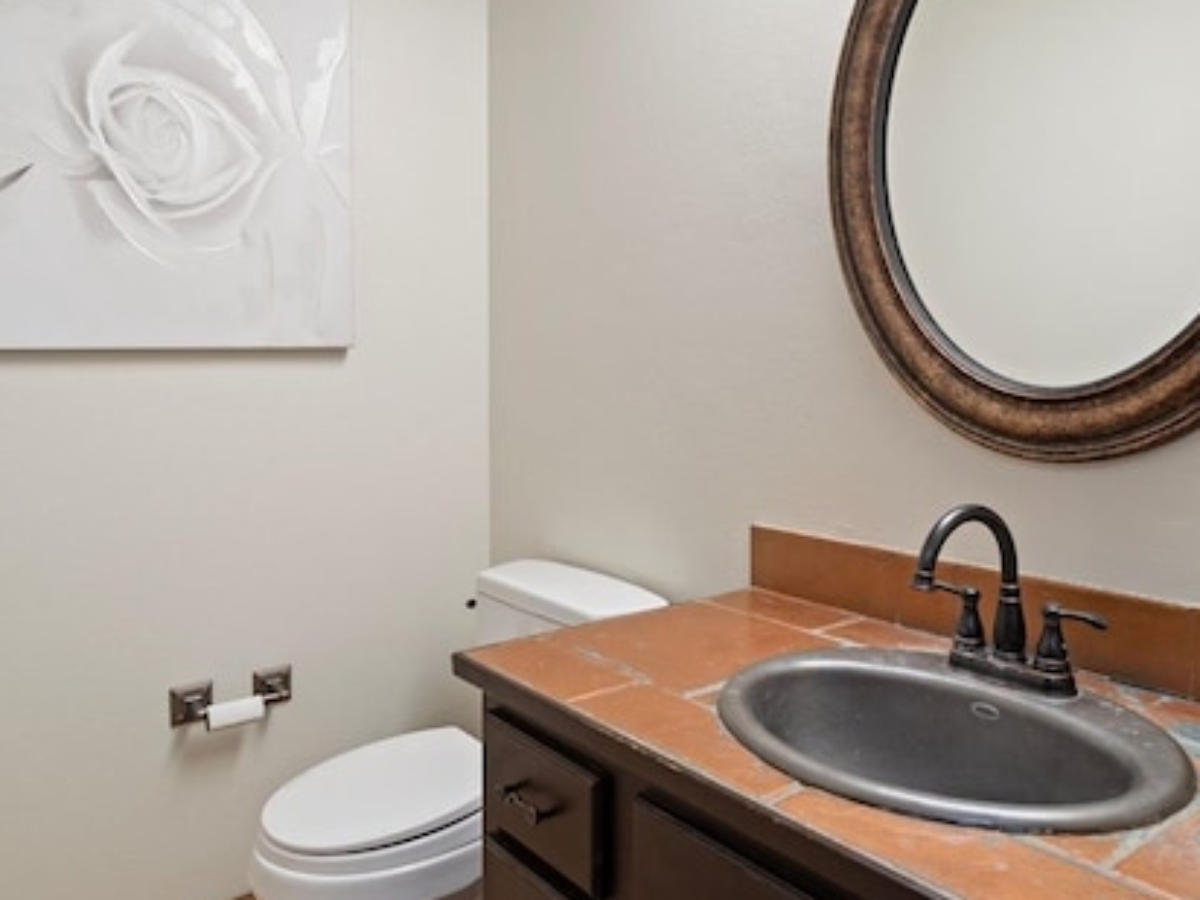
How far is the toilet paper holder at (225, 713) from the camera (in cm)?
192.8
